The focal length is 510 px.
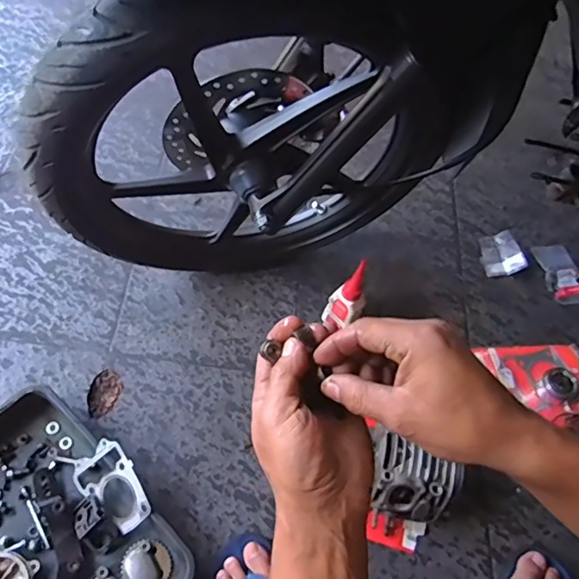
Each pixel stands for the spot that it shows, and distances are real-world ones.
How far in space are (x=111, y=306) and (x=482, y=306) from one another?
2.109 ft

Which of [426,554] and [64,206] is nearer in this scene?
[64,206]

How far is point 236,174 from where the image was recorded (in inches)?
25.90

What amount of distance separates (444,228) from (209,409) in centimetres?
56.6

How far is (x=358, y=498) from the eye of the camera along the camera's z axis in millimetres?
334

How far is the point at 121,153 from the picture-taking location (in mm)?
1014

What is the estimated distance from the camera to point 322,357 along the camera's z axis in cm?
36.2

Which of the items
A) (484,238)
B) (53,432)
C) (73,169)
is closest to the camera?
(73,169)

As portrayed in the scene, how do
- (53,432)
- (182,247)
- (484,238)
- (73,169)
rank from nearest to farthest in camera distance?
(73,169) < (53,432) < (182,247) < (484,238)

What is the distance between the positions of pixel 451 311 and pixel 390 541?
398 millimetres

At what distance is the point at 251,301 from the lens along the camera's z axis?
0.883m

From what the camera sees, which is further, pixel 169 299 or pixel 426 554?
pixel 169 299

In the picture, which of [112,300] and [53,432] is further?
[112,300]

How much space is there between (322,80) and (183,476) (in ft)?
1.882

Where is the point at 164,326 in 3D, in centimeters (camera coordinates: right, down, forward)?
(-20.9, 6.1, 84.0)

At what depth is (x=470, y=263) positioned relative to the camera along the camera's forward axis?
967mm

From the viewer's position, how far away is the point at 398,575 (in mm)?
695

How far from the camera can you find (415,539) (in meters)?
0.717

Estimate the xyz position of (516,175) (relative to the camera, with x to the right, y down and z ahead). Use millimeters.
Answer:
(457, -230, 1074)

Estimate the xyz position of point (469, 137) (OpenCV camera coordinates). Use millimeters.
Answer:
(240, -204, 712)

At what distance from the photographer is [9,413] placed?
71.4cm

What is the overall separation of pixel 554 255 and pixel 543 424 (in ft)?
2.484

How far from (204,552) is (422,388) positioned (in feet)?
1.652
